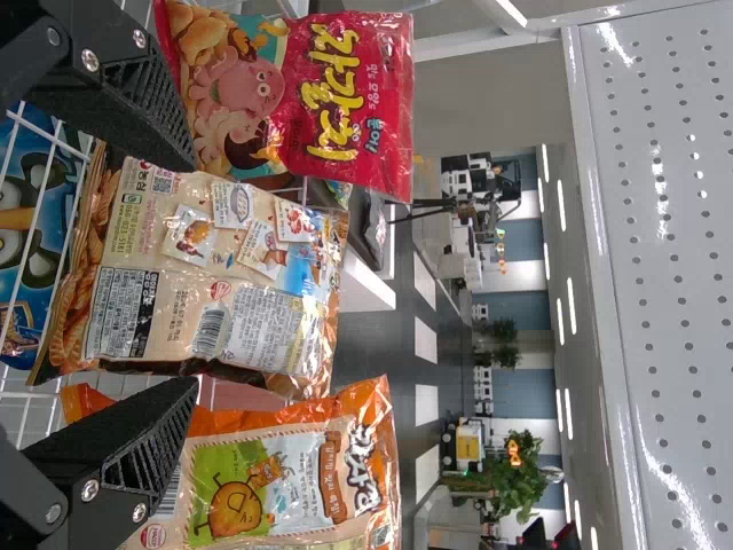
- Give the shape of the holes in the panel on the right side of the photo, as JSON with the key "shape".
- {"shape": "round"}
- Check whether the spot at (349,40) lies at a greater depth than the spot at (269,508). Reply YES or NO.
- YES.
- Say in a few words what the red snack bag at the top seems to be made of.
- Shiny plastic film
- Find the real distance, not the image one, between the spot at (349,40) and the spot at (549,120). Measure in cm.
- Somewhere around 193.9 cm.
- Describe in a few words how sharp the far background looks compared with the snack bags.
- Slightly blurrier than the bags
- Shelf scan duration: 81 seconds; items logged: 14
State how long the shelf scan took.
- The shelf scan took 81 seconds.
